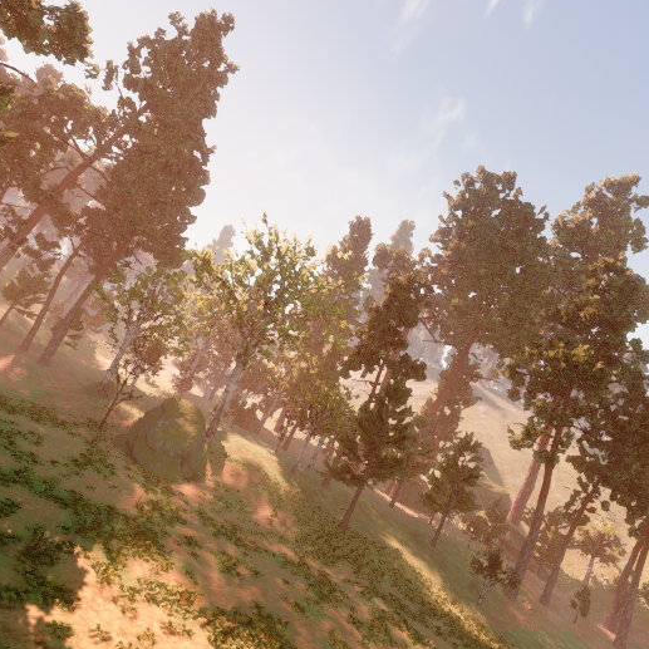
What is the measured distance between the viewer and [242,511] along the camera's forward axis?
30190 mm

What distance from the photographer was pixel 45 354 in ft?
136

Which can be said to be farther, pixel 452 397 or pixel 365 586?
pixel 452 397

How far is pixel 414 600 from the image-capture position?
29.0 m

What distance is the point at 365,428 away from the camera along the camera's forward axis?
36.5 meters

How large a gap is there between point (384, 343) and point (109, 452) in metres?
25.2

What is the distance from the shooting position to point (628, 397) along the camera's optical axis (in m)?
41.2

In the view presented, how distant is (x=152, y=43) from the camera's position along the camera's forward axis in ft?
144

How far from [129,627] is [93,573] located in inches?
111

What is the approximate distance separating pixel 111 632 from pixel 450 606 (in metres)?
26.8

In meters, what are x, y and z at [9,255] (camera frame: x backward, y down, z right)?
(-39.33, -6.50, -29.82)

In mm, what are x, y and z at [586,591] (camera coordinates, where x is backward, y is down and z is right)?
(-39121, 26960, 26482)

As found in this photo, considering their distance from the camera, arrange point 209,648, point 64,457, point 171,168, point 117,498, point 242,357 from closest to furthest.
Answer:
1. point 209,648
2. point 117,498
3. point 64,457
4. point 242,357
5. point 171,168

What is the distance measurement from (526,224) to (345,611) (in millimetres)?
56907

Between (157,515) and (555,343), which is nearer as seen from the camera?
(157,515)

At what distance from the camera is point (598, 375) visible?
35.9 metres

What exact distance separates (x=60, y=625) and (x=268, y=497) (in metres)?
22.7

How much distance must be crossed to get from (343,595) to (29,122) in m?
46.9

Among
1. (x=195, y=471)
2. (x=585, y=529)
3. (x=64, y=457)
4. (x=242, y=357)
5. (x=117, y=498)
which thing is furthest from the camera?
(x=585, y=529)

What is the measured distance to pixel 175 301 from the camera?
4093 cm

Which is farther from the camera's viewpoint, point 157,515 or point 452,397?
point 452,397

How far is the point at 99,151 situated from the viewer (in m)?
39.8

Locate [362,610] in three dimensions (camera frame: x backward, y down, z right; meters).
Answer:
(-23.55, 17.04, 2.29)
